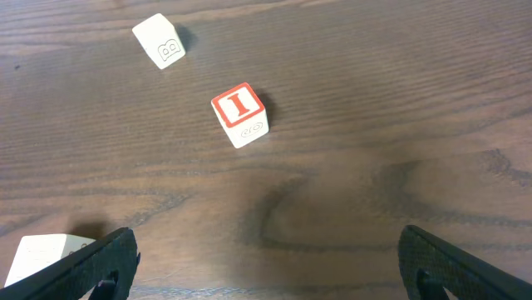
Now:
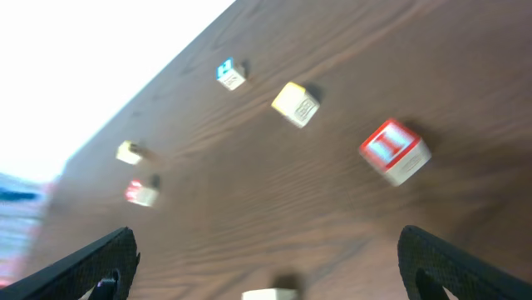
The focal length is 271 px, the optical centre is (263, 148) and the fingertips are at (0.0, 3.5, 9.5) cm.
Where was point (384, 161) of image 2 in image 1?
[230, 119]
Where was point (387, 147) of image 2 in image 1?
[236, 107]
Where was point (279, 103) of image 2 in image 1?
[140, 32]
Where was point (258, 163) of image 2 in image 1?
[95, 93]
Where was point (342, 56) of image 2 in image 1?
[225, 13]
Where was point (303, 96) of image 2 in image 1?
[171, 34]
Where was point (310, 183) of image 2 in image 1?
[151, 128]
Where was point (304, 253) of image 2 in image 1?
[121, 200]
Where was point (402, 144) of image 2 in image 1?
[249, 108]
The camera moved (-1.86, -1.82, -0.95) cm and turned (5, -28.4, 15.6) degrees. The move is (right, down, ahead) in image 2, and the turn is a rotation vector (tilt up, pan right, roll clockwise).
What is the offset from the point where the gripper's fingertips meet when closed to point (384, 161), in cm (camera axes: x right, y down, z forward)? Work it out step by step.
In image 1: (230, 119)
Lens distortion: small
With the camera's turn undone = (230, 119) rotated by (-5, 28.4, -15.6) degrees = (364, 133)
Shift in y = 133 - 161 = -28 px
Pixels from centre = 133 - 148 = -15 px
Depth = (focal length * move down - pixels from centre * move ahead) / shift = (271 * (-1.82) - (-15) * (-0.95)) / (-28) = (-493.22 - 14.25) / (-28) = -507.47 / (-28) = 18.1 cm
Right of the camera = (x - centre x) * depth / focal length = (384 - 263) * 18.1 / 271 = 8.1 cm
Down from the camera = (y - centre y) * depth / focal length = (161 - 148) * 18.1 / 271 = 0.9 cm
Offset = (right, down, depth) - fingertips = (8.1, 0.9, 18.1) - (0.0, 3.5, 9.5) = (8.1, -2.6, 8.6) cm
Would closing now pinch that exact spot? no
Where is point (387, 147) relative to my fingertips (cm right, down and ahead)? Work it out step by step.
In image 1: (236, 107)
Lens distortion: small
With the camera's turn undone = (236, 107) rotated by (-5, 28.4, -15.6) degrees = (366, 119)
Shift in y = 119 - 147 = -28 px
Pixels from centre = 119 - 148 = -29 px
Depth = (focal length * move down - pixels from centre * move ahead) / shift = (271 * (-1.82) - (-29) * (-0.95)) / (-28) = (-493.22 - 27.55) / (-28) = -520.77 / (-28) = 18.6 cm
Right of the camera = (x - centre x) * depth / focal length = (387 - 263) * 18.6 / 271 = 8.5 cm
Down from the camera = (y - centre y) * depth / focal length = (147 - 148) * 18.6 / 271 = -0.1 cm
Offset = (right, down, depth) - fingertips = (8.5, -0.1, 18.6) - (0.0, 3.5, 9.5) = (8.5, -3.6, 9.1) cm
Would closing now pinch that exact spot? no
